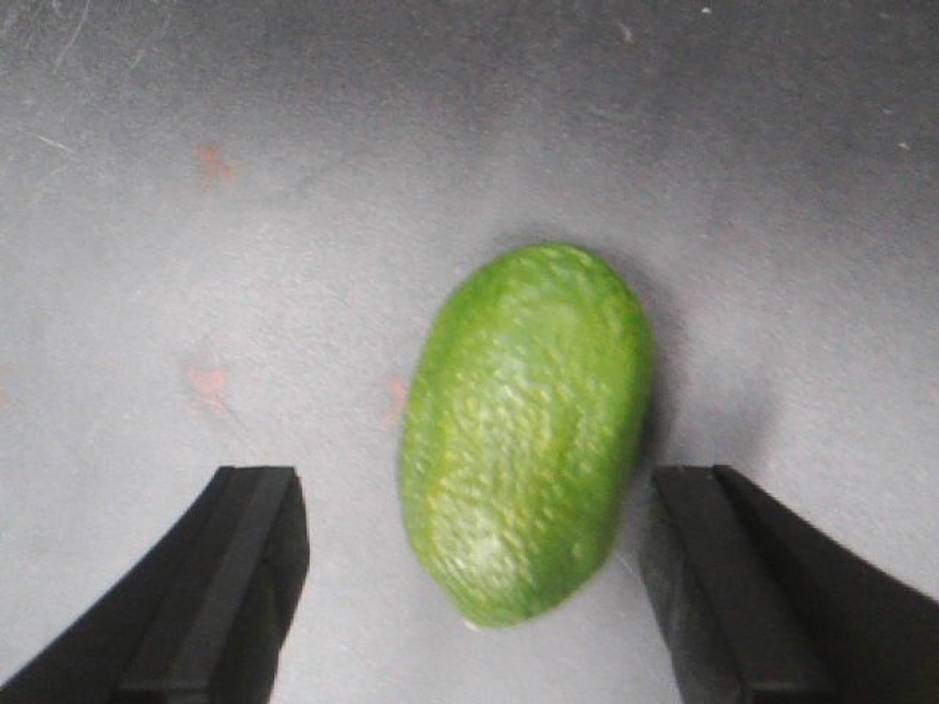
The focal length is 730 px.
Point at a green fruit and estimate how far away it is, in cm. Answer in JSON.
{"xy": [533, 385], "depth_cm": 14.6}
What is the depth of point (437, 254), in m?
0.182
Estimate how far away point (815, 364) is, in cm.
16.1
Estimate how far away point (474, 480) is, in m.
0.148
